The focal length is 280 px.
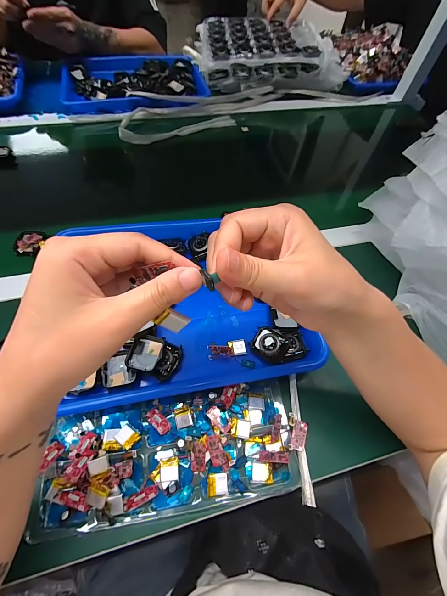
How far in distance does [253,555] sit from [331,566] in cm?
9.1

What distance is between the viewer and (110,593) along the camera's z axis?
373 millimetres

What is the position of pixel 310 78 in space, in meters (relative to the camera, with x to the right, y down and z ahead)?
(0.209, -0.530, 0.686)

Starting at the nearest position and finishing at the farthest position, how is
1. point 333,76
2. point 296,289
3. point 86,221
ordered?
1. point 296,289
2. point 333,76
3. point 86,221

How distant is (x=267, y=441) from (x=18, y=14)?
0.921m

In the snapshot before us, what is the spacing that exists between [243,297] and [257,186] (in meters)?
2.281

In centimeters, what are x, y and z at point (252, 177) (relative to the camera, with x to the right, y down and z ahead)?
(22.6, -94.6, 223.9)

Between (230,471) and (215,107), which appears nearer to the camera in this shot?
(230,471)

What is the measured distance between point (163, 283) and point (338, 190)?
3.726 ft

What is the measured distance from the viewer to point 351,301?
0.180 m

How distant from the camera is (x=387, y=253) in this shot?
0.428 m

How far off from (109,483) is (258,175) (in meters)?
2.284

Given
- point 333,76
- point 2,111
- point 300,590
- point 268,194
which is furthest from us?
point 268,194

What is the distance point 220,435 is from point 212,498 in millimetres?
57

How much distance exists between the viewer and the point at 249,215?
6.85 inches

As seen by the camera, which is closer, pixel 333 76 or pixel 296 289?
pixel 296 289

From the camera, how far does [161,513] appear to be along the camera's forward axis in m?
0.270

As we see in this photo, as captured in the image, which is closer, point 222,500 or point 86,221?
point 222,500

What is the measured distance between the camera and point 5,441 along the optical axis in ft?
0.483

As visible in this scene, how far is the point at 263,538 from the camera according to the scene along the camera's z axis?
352 mm

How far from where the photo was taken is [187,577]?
0.363 m

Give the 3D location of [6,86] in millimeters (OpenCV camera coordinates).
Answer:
(-459, -446, 600)

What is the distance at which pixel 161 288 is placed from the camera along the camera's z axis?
6.03 inches
